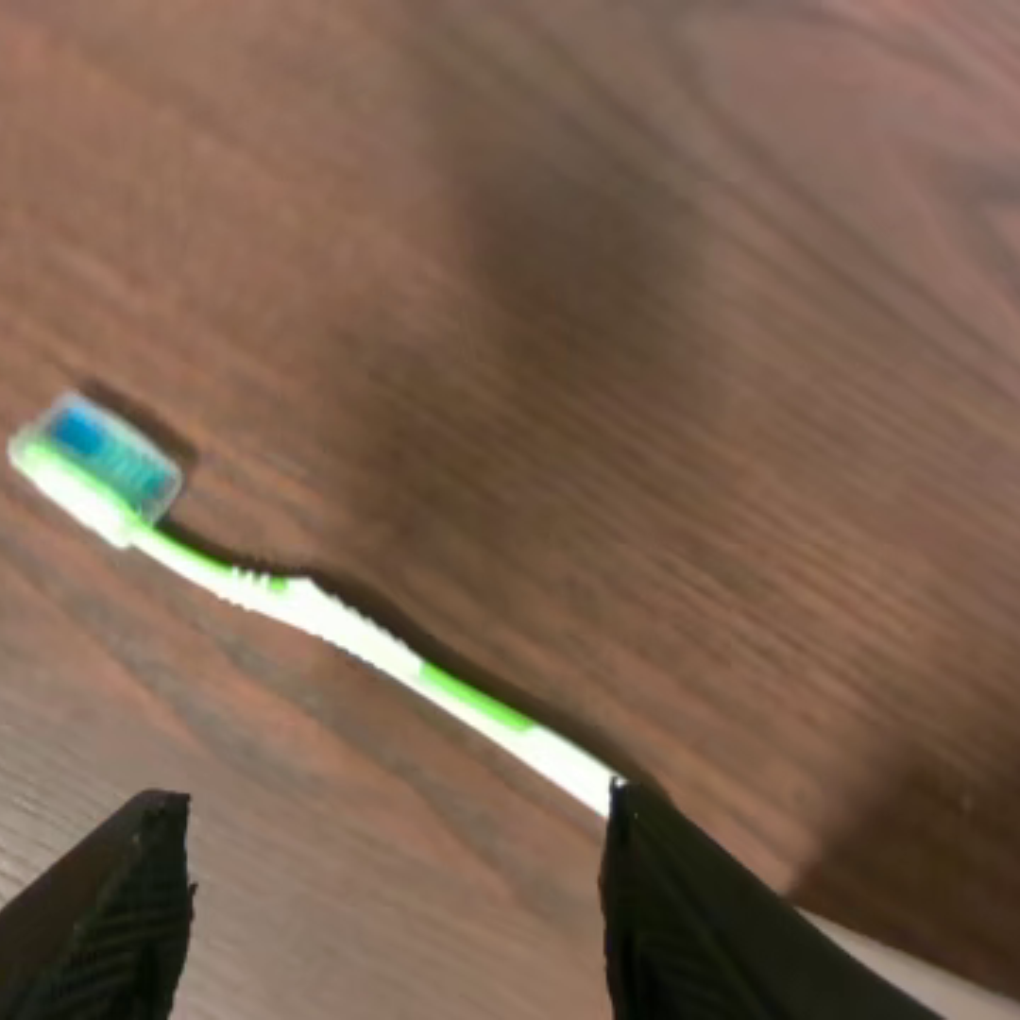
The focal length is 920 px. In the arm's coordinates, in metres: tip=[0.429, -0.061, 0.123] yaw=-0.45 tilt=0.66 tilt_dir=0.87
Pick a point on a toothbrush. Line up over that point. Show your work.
Toothbrush: pixel (80, 451)
Going straight down, the gripper lands at: (269, 743)
Gap right in the image ≈ -0.047 m
Gap up in the image ≈ 0.068 m
Image right, in the arm's axes = (cos(yaw), sin(yaw)) = (cos(-0.45), sin(-0.45)) = (0.900, -0.435)
Image up, in the arm's axes = (-sin(yaw), cos(yaw)) = (0.435, 0.900)
Move = gap right · image right + gap up · image up = -0.047 · (0.900, -0.435) + 0.068 · (0.435, 0.900) = (-0.013, 0.082) m
Target = tip + move = (0.429, -0.061) + (-0.013, 0.082) = (0.416, 0.021) m
Distance to move = √((-0.013)² + 0.082²) = 0.083 m
Lined up to begin with (within 0.02 m)? 0.083 ≥ 0.02, so no
